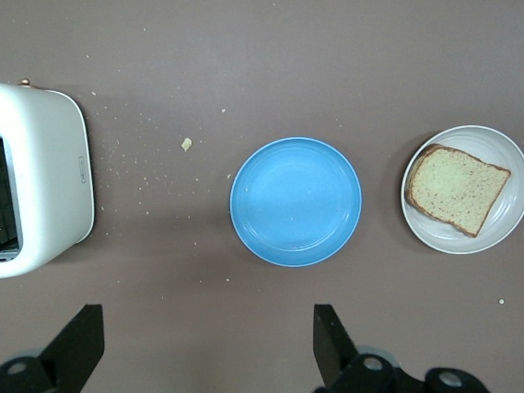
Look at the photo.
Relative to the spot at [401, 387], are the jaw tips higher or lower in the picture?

The jaw tips are higher in the picture.

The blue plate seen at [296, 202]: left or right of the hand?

right

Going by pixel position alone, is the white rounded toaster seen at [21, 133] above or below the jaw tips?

In the image, the white rounded toaster seen at [21, 133] is above the jaw tips.

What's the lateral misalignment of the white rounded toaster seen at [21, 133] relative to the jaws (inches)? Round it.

Close to 9 in left.

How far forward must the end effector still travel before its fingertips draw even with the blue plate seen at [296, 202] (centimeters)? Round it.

39 cm.

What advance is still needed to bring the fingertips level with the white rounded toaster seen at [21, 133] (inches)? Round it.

That'd be 9 in.

